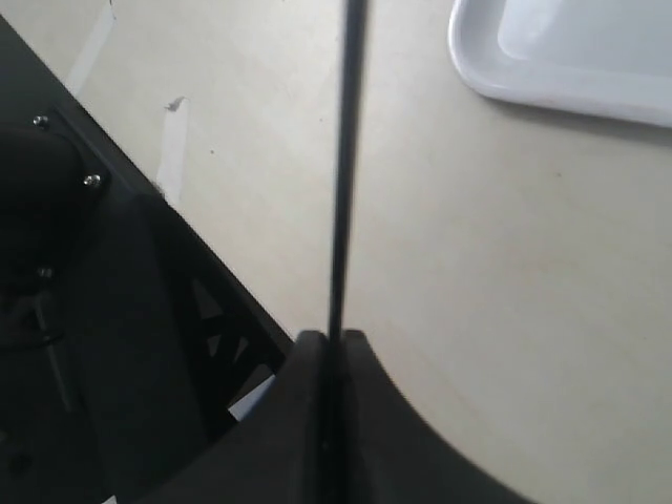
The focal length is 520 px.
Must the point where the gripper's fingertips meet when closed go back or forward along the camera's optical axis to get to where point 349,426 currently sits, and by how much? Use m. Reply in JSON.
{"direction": "back", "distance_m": 0.042}

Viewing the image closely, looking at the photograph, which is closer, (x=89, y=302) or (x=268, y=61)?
(x=268, y=61)

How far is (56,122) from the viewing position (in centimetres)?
33.9

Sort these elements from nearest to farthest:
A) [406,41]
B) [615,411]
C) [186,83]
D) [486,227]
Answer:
[615,411]
[486,227]
[406,41]
[186,83]

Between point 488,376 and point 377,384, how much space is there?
133 mm

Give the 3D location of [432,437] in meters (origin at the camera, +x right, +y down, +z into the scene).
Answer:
(0.014, 0.030, 0.075)

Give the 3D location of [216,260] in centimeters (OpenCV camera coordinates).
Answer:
(-6.6, 1.8, 29.0)

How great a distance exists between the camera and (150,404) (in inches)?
12.97

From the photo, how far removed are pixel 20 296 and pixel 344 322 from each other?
9.20 inches

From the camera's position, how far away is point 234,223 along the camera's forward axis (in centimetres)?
28.3

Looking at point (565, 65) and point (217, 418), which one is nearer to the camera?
point (565, 65)

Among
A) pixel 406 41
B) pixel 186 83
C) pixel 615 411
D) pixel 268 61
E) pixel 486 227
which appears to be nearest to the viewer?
pixel 615 411

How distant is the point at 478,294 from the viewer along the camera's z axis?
0.21 meters

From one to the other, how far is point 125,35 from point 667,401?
35.5 centimetres

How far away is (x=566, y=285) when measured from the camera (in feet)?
0.65

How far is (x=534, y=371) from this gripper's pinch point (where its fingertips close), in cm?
11.3

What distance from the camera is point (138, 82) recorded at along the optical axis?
0.33 meters

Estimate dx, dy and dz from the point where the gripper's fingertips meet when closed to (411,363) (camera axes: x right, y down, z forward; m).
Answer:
(0.034, 0.027, 0.105)

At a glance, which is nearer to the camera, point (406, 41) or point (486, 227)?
point (486, 227)

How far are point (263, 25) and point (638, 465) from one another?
0.26 m

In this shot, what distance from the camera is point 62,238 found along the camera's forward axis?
12.73 inches

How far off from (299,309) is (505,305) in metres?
0.10

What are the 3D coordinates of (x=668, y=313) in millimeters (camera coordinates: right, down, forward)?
(115, 29, 180)

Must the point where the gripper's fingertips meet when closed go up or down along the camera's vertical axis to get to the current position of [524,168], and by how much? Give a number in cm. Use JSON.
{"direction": "up", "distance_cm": 5.6}

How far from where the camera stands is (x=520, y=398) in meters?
0.20

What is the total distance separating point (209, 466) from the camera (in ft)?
0.22
